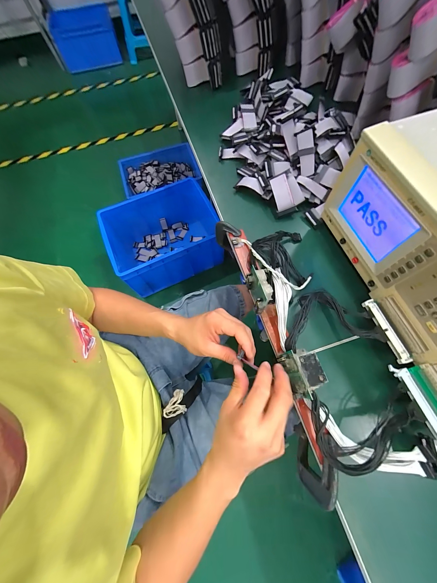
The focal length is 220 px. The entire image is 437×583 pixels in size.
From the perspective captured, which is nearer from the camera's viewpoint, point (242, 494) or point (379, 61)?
point (379, 61)

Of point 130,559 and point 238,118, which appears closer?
point 130,559

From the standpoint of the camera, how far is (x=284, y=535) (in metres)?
0.82

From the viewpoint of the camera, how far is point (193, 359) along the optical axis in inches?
22.27

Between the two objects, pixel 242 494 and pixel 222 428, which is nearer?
pixel 222 428

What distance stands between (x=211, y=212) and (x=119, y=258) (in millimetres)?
623

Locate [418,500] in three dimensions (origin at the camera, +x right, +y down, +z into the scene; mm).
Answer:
(295, 308, 321)

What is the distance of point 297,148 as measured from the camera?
477 mm

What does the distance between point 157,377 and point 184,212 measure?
111.7 centimetres

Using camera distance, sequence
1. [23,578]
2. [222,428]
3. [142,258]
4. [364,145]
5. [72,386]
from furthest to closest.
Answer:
[142,258] > [364,145] > [222,428] > [72,386] > [23,578]

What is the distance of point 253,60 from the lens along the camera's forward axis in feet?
2.15

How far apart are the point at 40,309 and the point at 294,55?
3.261 ft

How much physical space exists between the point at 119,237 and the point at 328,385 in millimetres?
1318

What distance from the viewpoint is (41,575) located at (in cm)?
16.3

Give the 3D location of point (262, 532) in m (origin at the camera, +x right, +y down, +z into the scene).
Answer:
(0.170, 0.933, 0.844)

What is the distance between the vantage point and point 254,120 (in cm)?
57.3

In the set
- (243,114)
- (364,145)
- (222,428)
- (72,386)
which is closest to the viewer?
(72,386)

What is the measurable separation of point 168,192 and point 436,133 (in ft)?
3.73

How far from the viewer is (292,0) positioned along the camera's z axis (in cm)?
57.9

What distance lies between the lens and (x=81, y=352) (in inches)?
11.07

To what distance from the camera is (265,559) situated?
2.577ft

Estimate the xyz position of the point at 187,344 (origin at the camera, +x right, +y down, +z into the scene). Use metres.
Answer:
(-0.051, 0.086, 0.352)

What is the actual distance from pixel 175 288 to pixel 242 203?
0.87 metres
